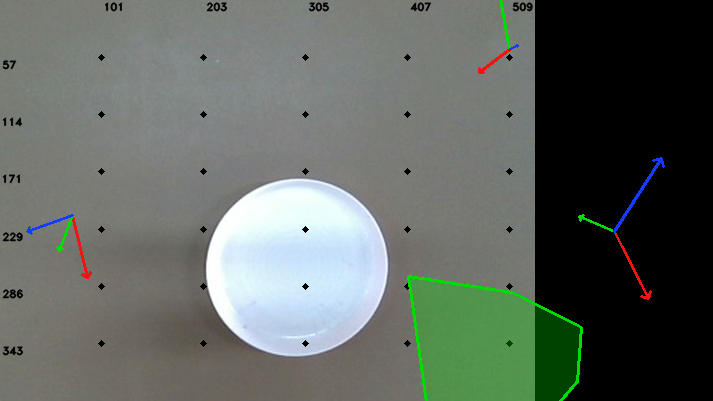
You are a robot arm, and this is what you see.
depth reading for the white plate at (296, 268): 54.8 centimeters
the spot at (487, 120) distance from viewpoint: 55.9 centimeters
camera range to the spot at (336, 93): 54.3 centimeters
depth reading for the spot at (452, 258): 56.6 centimeters
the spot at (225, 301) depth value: 53.9 centimeters
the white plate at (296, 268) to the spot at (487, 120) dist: 24.6 centimeters
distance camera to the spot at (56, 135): 52.2 centimeters
